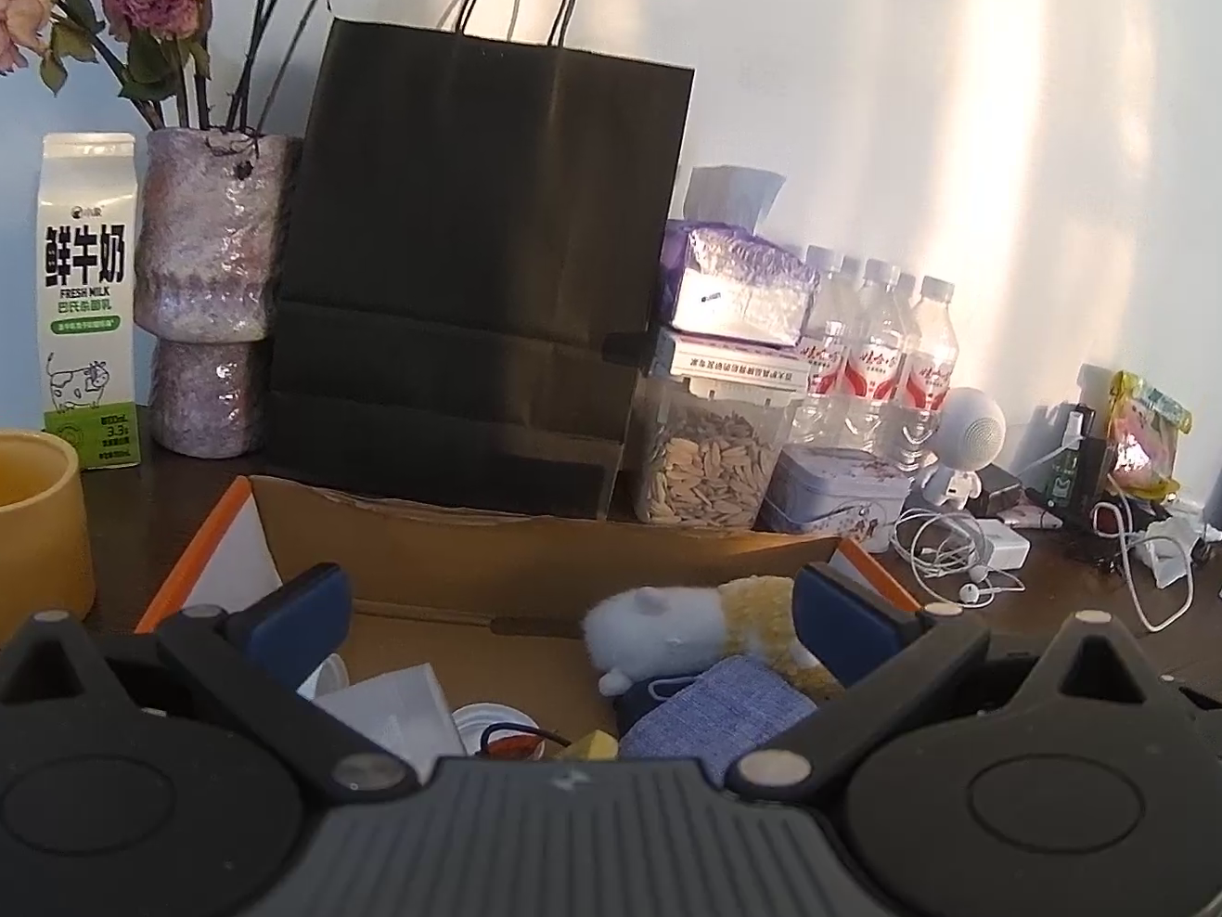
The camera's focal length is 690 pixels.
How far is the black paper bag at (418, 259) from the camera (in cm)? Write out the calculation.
Real span ≈ 25.1 cm
Edge pixels: (287, 235), (650, 302)
Span in pixels = √((650 - 287)² + (302 - 235)²) = 369 px
Depth = focal length · real span / span in pixels = 690 · 25.1 / 369 = 46.9 cm
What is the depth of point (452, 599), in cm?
34.6
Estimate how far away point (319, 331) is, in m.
0.453
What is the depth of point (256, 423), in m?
0.490
